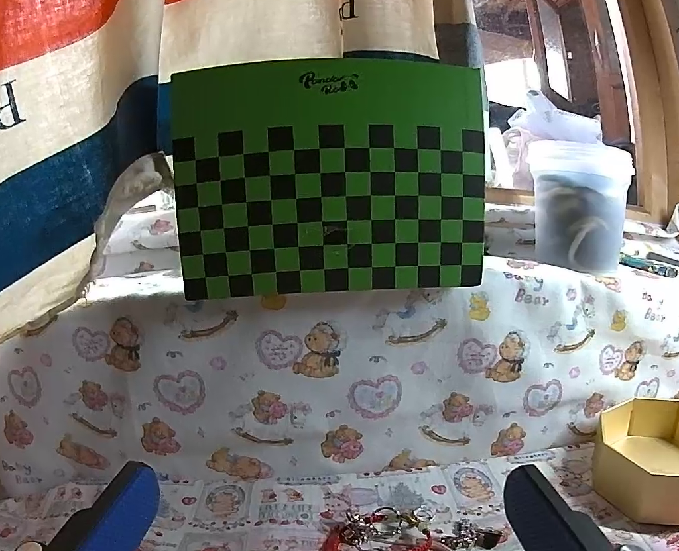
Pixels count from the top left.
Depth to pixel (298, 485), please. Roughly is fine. 25 centimetres
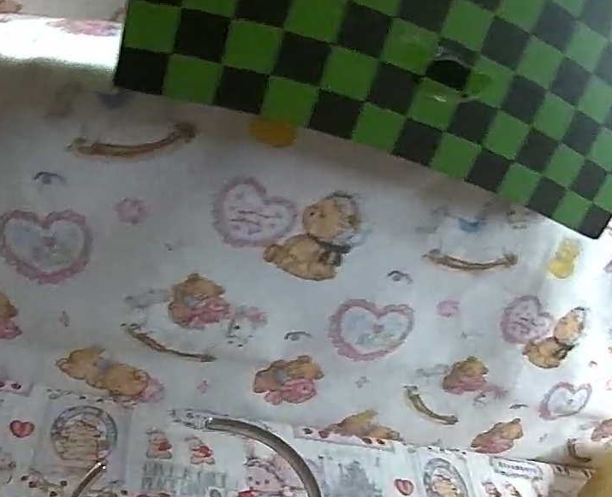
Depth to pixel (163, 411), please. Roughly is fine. 21 centimetres
